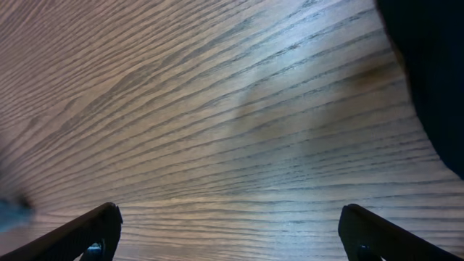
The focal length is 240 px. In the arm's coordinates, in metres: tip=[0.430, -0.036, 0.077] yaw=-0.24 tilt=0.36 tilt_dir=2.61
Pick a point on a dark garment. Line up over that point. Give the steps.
Dark garment: at (424, 22)
Going straight down, the gripper lands at: (270, 142)
Error right in the image ≈ 0.072 m
Error up in the image ≈ 0.076 m
Image right, in the arm's axes = (cos(yaw), sin(yaw)) = (cos(-0.24), sin(-0.24)) = (0.971, -0.238)
Image up, in the arm's axes = (-sin(yaw), cos(yaw)) = (0.238, 0.971)
Move = error right × image right + error up × image up = 0.072 × (0.971, -0.238) + 0.076 × (0.238, 0.971) = (0.088, 0.057) m
New position = tip + move = (0.430, -0.036) + (0.088, 0.057) = (0.518, 0.021) m
Length of the move = √(0.088² + 0.057²) = 0.105 m
Lined up already (within 0.02 m)? 0.105 ≥ 0.02, so no
